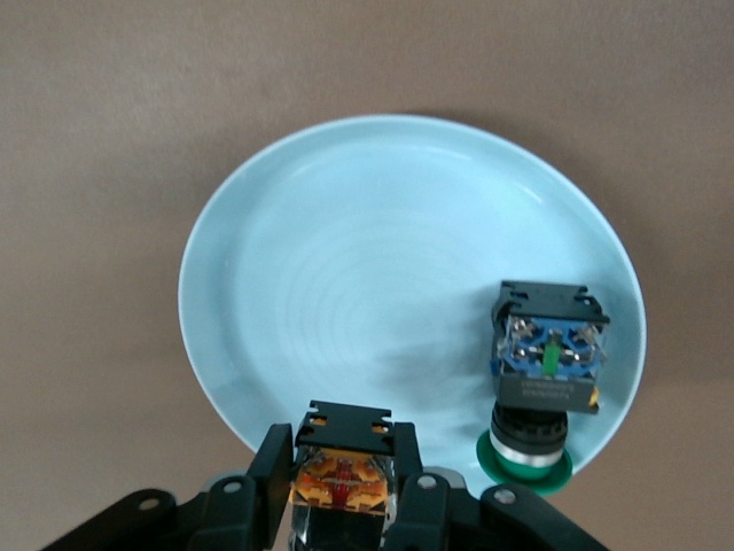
**For this image, determine the depth of the spot at pixel [40, 183]. I need it in inches. Write numbers in words.**
eight inches

**Estimate the distance that separates the blue plate at [367, 277] and the orange switch at [343, 473]. I need it in inches. Write numbers in words.**
three inches

**Checking: how far is the spot at pixel [463, 307] from my camera right now? I need it in inches. Write numbers in words.**
seven inches

